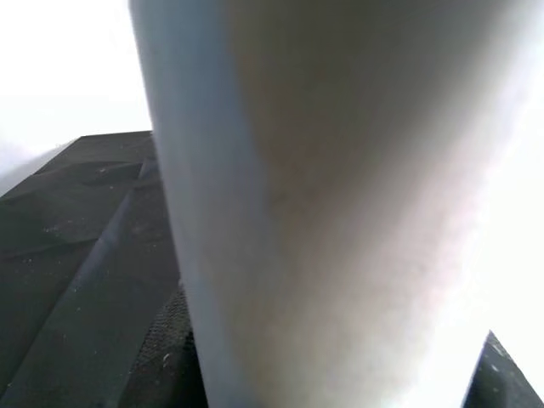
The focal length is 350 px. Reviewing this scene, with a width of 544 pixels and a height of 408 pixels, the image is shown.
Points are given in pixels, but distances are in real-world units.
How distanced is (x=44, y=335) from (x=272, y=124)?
0.286m

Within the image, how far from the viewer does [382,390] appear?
6.1cm

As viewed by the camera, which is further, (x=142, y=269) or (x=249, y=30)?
(x=142, y=269)

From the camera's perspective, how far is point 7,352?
0.782ft

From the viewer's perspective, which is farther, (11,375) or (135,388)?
(11,375)

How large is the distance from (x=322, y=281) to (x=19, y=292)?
1.092ft

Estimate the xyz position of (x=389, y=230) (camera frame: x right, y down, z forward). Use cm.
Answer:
(1.5, 0.4, 4.6)

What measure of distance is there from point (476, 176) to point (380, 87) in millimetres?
17

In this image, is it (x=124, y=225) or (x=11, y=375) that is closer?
(x=11, y=375)

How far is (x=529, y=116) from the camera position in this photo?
40mm

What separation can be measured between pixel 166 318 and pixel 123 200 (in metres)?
0.366

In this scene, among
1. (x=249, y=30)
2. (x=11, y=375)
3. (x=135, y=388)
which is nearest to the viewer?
(x=249, y=30)

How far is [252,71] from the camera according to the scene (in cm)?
3.7

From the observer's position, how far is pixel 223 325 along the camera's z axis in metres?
0.060

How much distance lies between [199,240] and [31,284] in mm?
319

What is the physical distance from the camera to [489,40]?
0.119 feet

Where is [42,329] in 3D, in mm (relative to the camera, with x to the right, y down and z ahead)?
(-172, 95, 253)

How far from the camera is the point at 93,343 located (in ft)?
0.778

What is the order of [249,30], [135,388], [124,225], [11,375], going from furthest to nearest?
1. [124,225]
2. [11,375]
3. [135,388]
4. [249,30]

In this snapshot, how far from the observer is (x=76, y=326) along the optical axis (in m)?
0.251

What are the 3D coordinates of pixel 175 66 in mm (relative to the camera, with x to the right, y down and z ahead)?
(-20, -27, 68)

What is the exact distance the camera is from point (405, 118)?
3.9 centimetres
